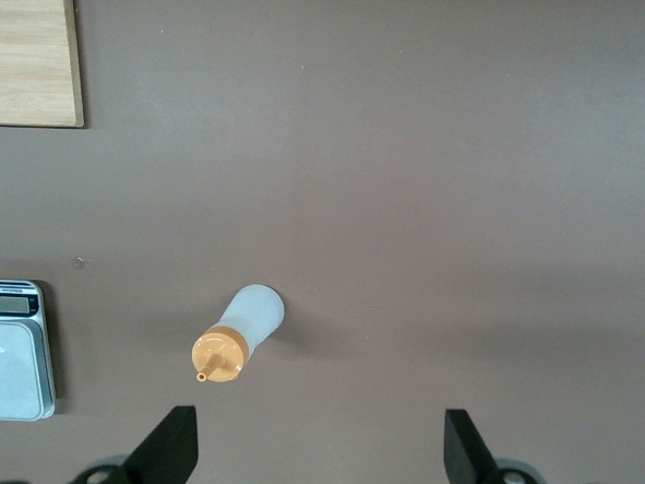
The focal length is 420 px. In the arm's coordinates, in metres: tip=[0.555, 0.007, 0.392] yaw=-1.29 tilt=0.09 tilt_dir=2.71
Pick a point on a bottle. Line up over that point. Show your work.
Bottle: at (253, 314)
Where the gripper would land: (357, 255)
Gap right in the image ≈ -0.116 m
Gap up in the image ≈ -0.054 m
Image right, in the arm's axes = (cos(yaw), sin(yaw)) = (cos(-1.29), sin(-1.29)) = (0.277, -0.961)
Image up, in the arm's axes = (-sin(yaw), cos(yaw)) = (0.961, 0.277)
Move = gap right × image right + gap up × image up = -0.116 × (0.277, -0.961) + (-0.054) × (0.961, 0.277) = (-0.084, 0.097) m
Goal = tip + move = (0.555, 0.007) + (-0.084, 0.097) = (0.471, 0.104) m
Length of the move = √((-0.084)² + 0.097²) = 0.128 m
Lined up before the move (within 0.02 m)? 0.128 ≥ 0.02, so no
